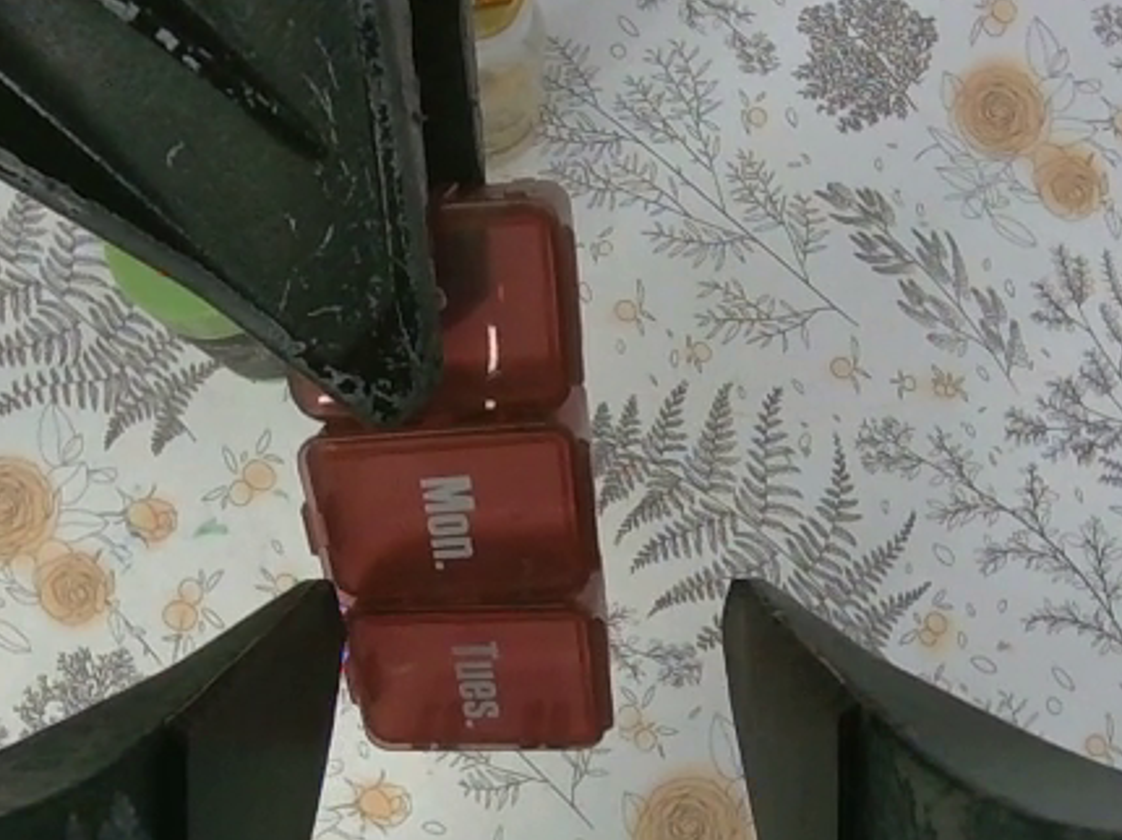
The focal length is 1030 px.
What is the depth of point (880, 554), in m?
0.400
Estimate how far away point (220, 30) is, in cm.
10.7
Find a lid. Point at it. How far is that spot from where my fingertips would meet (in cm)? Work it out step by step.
Where the fingertips would meet: at (525, 608), depth ~ 14.9 cm
Lid: at (442, 679), depth ~ 15.3 cm
Forward = object depth - fingertip depth = 15.3 - 14.9 = 0.4 cm
Right of the fingertips ~ -1.2 cm
Down from the fingertips ~ 1.1 cm
Total distance = sqrt(forward**2 + right**2 + down**2) = sqrt(0.4**2 + (-1.2)**2 + 1.1**2) = 1.7 cm
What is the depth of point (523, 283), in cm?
12.7
